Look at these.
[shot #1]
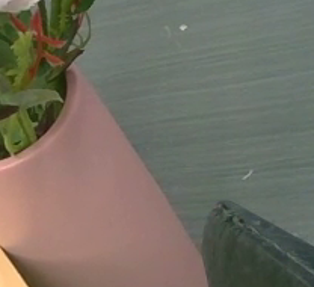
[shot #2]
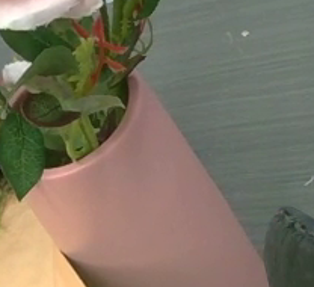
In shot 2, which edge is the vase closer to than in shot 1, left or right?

Right.

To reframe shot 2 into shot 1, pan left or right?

Right.

